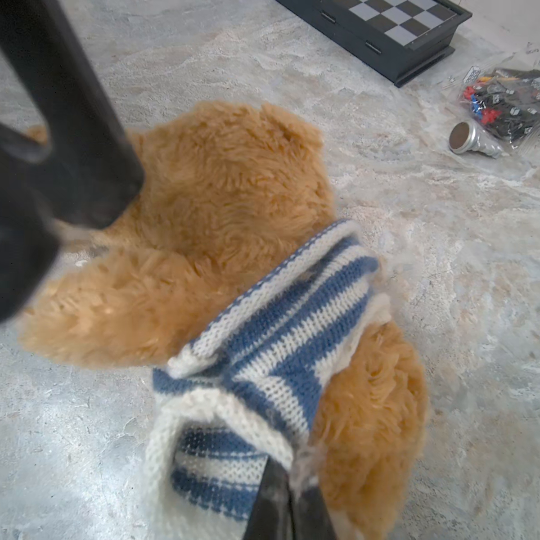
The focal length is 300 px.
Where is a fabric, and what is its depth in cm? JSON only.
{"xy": [241, 385], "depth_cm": 9.5}
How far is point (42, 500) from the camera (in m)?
0.18
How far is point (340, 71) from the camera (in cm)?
36.8
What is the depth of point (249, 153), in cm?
12.7
